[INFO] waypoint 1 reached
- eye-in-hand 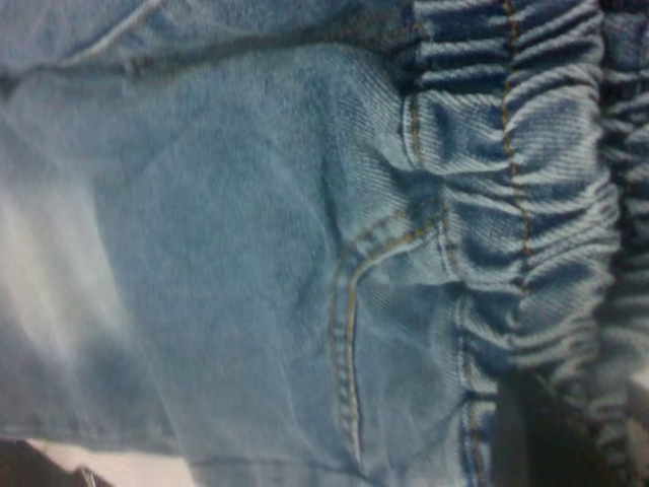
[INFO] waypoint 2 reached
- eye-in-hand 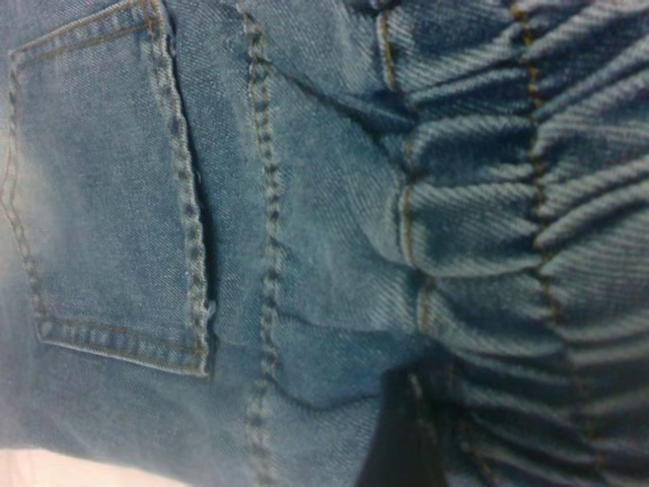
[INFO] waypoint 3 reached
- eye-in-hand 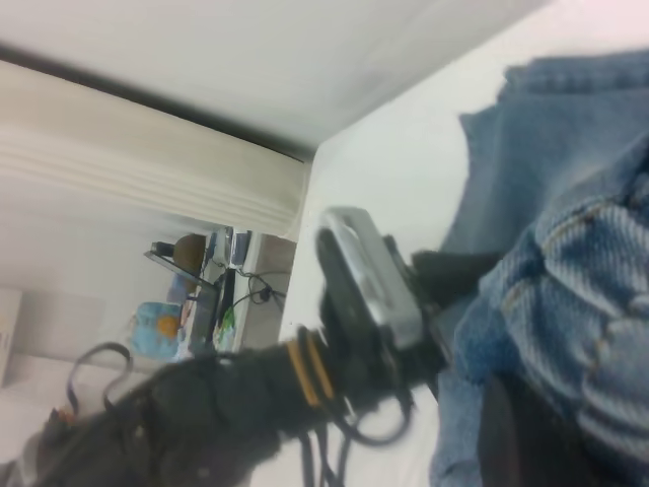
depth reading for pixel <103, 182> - 925 mm
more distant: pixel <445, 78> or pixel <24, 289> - pixel <24, 289>
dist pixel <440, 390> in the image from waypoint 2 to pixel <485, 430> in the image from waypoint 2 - 10 mm
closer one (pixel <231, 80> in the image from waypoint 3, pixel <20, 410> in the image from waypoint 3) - pixel <231, 80> in the image from waypoint 3
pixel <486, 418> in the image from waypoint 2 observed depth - 111 mm
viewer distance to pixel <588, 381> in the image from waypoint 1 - 127 mm
